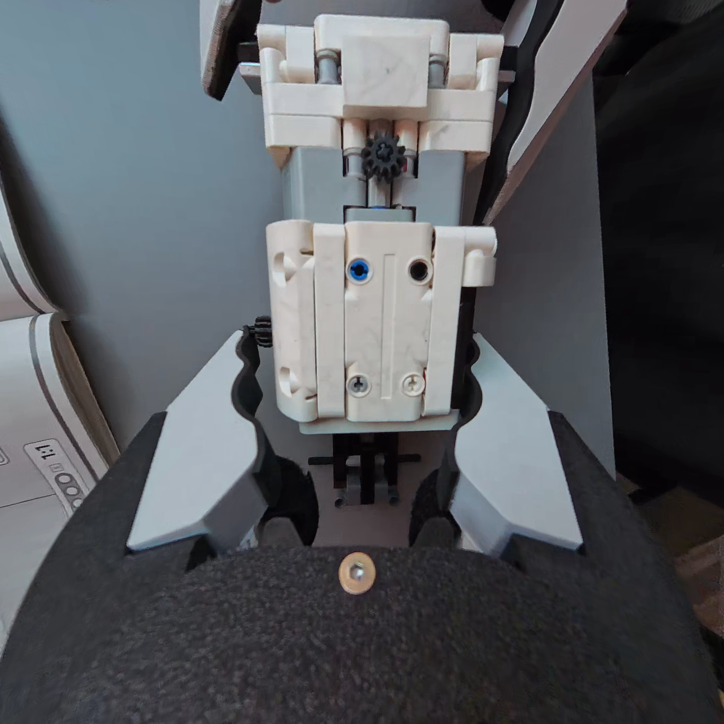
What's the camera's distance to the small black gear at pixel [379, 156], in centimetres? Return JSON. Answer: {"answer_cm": 9.1}
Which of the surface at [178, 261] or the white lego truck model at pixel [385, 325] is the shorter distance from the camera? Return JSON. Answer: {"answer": "white lego truck model at pixel [385, 325]"}
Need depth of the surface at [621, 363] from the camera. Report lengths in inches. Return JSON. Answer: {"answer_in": 10.1}
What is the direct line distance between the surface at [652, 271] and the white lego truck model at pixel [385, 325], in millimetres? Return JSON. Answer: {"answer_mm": 248}
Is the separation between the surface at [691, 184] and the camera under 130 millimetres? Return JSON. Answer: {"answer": false}
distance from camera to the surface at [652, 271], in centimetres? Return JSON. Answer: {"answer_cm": 21.9}
